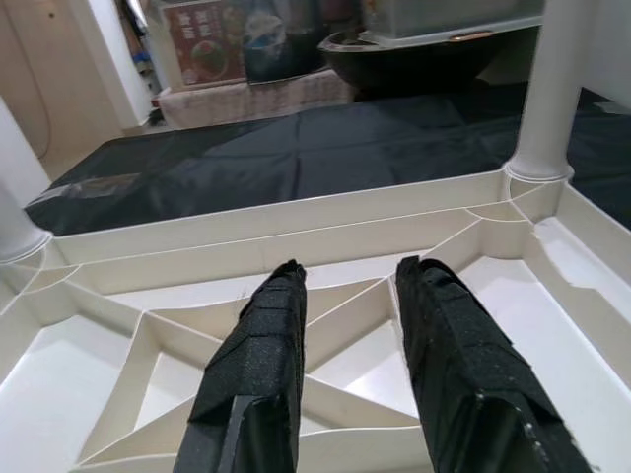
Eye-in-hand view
Tell me if the spot at (x=588, y=292) is beyond 30 centimetres from the camera. (yes/no)
no
Quick one: depth of the spot at (x=393, y=50)? Measure in centimetres. Say it as you would aloud.
sixty-three centimetres
Please tell me the depth of the spot at (x=312, y=20) as seen from the camera. Measure in centimetres. Say it as you would aloud.
ninety-three centimetres
Which of these two is further from the camera: the spot at (x=338, y=172), the spot at (x=187, y=160)?
the spot at (x=187, y=160)
The spot at (x=187, y=160) is how far from the spot at (x=393, y=50)? Measure in centimetres. Say it as you would aloud.
thirty-six centimetres
Quick one: depth of the spot at (x=573, y=321)? Measure in centimetres. Say it as you would aloud.
twenty-three centimetres
